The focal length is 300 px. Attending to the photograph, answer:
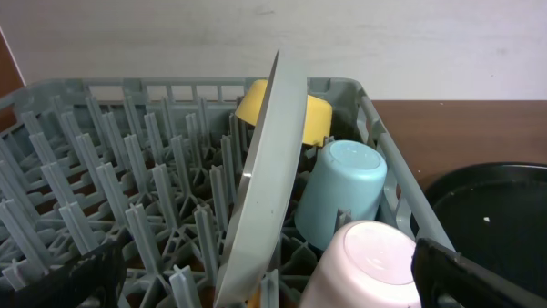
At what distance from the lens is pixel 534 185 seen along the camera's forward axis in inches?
14.65

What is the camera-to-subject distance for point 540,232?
0.31m

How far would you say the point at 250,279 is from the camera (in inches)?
5.30

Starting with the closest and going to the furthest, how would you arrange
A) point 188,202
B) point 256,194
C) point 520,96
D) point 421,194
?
point 256,194, point 421,194, point 188,202, point 520,96

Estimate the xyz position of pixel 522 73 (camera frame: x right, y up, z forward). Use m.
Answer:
(0.490, 0.159, 0.578)

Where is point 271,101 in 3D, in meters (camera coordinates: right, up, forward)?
(-0.001, 0.026, 0.146)

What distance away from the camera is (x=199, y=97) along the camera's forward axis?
45.9 cm

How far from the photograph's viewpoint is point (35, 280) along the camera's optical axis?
257mm

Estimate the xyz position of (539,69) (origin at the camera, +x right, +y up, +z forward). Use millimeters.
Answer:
(518, 164, 573)

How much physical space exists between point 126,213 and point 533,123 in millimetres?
659

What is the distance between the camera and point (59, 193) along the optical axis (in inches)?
11.12

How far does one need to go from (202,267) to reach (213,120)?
254 millimetres

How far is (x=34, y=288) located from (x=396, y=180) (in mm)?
249

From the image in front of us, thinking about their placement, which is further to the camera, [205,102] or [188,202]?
[205,102]

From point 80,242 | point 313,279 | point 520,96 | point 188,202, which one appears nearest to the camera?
point 313,279

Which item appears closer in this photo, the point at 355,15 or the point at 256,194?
the point at 256,194

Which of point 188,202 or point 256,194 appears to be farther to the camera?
point 188,202

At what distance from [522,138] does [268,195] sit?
0.54 m

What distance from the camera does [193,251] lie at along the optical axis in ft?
0.92

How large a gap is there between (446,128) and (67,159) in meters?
0.60

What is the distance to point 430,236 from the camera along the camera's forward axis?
0.629ft

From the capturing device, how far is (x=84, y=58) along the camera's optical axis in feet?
1.95

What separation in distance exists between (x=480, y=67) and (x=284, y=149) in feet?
2.01
